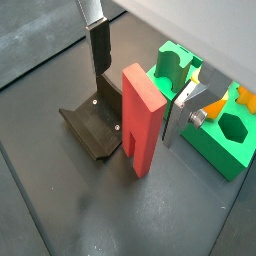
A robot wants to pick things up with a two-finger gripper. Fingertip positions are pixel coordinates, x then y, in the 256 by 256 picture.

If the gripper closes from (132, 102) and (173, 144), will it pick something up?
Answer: No

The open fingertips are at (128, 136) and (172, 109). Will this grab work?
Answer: Yes

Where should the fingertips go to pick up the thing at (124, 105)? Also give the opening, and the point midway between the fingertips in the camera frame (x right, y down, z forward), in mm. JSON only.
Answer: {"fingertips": [[117, 86], [165, 134]], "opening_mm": 88, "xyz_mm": [20, -20, 213]}

